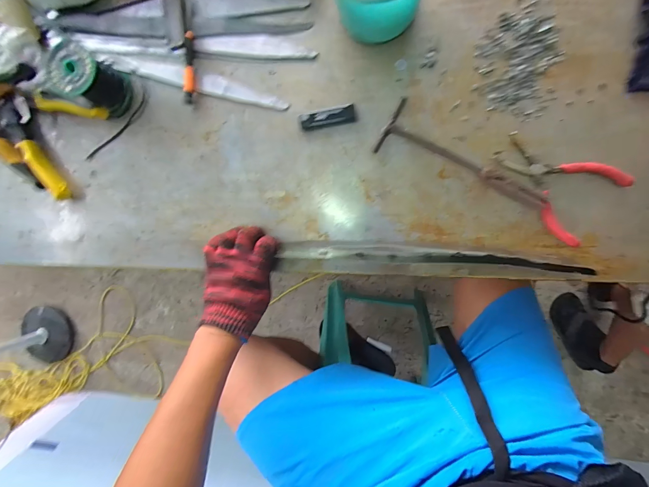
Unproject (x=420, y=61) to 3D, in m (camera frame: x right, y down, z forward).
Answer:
(0.126, -0.238, 0.398)

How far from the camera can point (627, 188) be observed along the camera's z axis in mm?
371

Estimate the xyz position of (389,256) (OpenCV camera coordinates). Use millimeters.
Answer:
(91, 18, 421)

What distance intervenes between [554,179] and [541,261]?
10.4 cm

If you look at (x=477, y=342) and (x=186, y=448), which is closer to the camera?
(x=186, y=448)

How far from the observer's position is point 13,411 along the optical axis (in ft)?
4.49

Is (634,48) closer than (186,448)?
No

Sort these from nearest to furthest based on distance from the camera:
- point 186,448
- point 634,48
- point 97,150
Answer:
point 186,448 → point 634,48 → point 97,150

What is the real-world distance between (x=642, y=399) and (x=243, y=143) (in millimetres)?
1606

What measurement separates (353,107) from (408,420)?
1.447ft

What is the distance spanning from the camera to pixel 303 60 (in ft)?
1.37

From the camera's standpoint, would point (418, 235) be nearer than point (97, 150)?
Yes

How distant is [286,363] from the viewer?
1.851ft

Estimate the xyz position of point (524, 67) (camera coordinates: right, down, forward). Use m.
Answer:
(0.249, -0.219, 0.379)

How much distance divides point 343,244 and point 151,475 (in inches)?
12.91

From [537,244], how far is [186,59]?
0.54 metres

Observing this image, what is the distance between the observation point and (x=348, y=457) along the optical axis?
41.6cm

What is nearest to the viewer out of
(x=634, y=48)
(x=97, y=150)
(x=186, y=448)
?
(x=186, y=448)

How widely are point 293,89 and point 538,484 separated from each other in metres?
0.57

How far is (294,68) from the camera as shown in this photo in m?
0.42

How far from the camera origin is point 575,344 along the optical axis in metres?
1.06

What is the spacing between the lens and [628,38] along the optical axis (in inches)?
14.23

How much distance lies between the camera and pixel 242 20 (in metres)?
0.42
